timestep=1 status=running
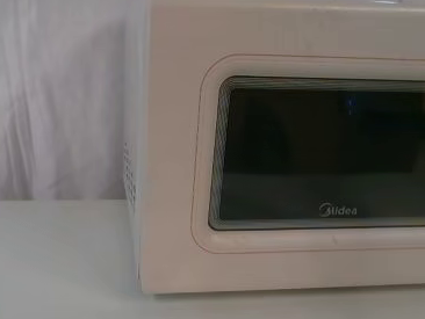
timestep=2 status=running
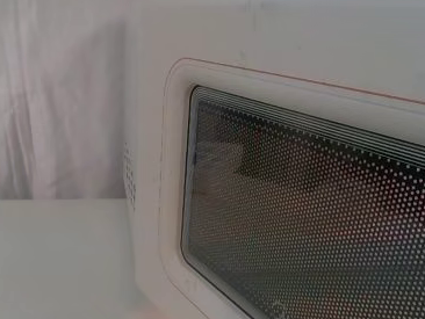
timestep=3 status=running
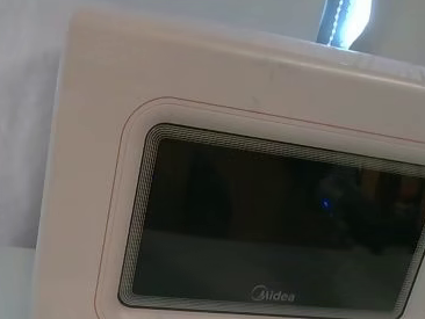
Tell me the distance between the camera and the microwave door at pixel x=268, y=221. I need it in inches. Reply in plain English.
Approximately 12.4 inches.

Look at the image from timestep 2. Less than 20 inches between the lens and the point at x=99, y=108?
No.

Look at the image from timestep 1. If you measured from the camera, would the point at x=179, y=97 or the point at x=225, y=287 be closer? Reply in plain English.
It's the point at x=179, y=97.

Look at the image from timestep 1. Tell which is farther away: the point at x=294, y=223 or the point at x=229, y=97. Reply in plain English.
The point at x=294, y=223 sits farther back.

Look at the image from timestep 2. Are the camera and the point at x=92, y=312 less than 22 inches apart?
Yes.

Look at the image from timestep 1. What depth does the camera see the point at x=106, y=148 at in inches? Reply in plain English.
Around 26.6 inches.

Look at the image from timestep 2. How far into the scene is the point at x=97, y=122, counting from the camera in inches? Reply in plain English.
Around 26.0 inches.

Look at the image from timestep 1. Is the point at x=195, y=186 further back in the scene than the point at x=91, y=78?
No.

